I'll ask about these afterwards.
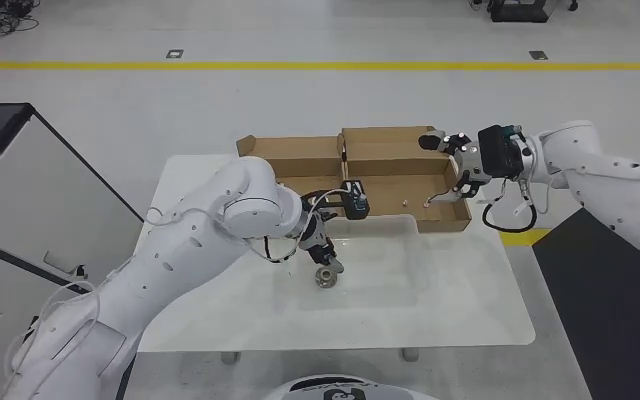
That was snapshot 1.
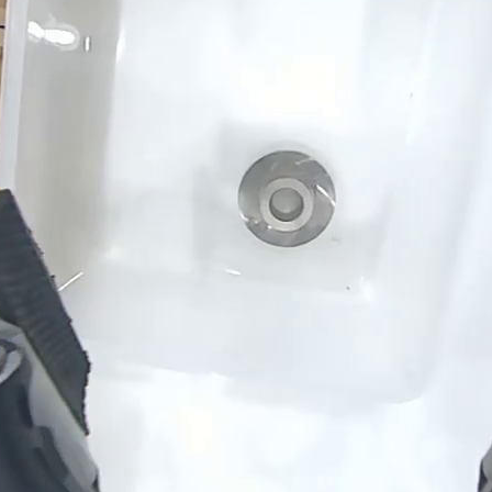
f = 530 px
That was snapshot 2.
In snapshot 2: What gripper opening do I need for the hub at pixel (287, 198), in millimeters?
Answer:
Around 55 millimeters across.
